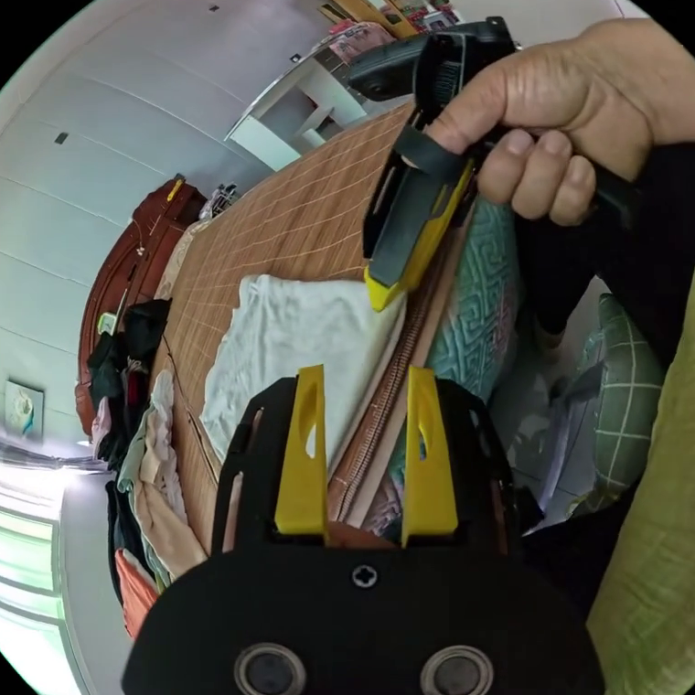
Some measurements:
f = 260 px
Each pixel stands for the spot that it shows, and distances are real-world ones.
As the crow flies, the point at (561, 358) to the point at (290, 240) is 90.8 centimetres.
Relative to the camera, the point at (561, 358) sits at a depth of 69.5 centimetres.
In this image, the depth of the point at (390, 377) is roughly 25.5 centimetres.
Relative to the camera, the point at (325, 292) sits at a depth of 37.1 centimetres.
Relative to the camera, the point at (339, 461) sits at a depth of 25.1 centimetres.
